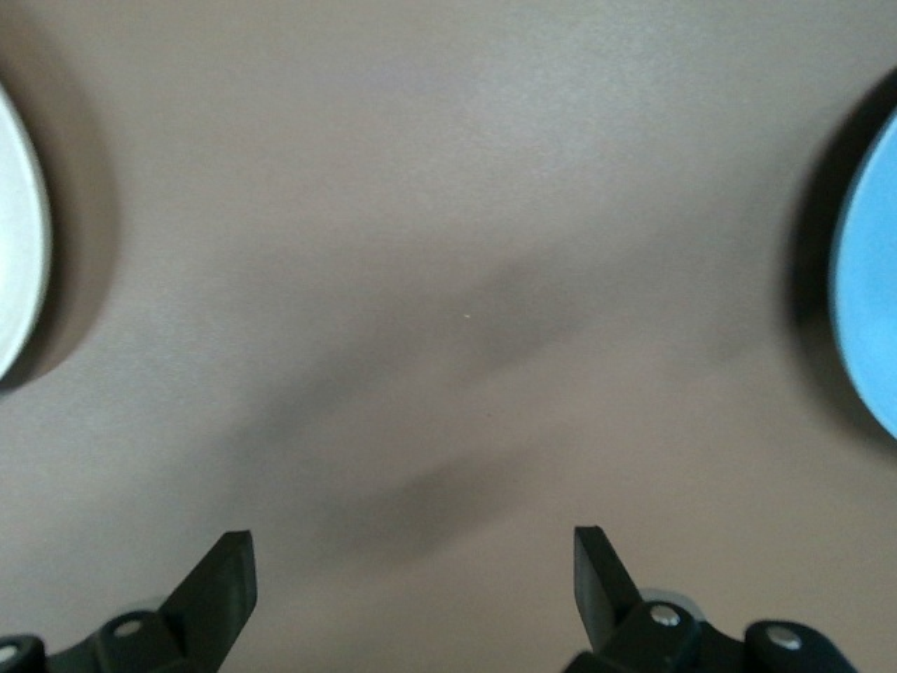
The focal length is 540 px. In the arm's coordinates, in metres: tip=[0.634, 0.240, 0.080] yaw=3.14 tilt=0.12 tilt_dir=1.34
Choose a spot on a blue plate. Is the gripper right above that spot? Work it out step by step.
Blue plate: at (864, 251)
Where the gripper would land: (431, 428)
Offset right in the picture ≈ 0.174 m
Offset up in the picture ≈ 0.078 m
Picture right, in the arm's axes = (cos(yaw), sin(yaw)) = (cos(3.14), sin(3.14)) = (-1.000, 0.002)
Picture up, in the arm's axes = (-sin(yaw), cos(yaw)) = (-0.002, -1.000)
Move = offset right × picture right + offset up × picture up = 0.174 × (-1.000, 0.002) + 0.078 × (-0.002, -1.000) = (-0.174, -0.078) m
Target = tip + move = (0.634, 0.240) + (-0.174, -0.078) = (0.460, 0.162) m
Distance to move = √((-0.174)² + (-0.078)²) = 0.191 m
Lined up (within 0.02 m)? 0.191 ≥ 0.02, so no
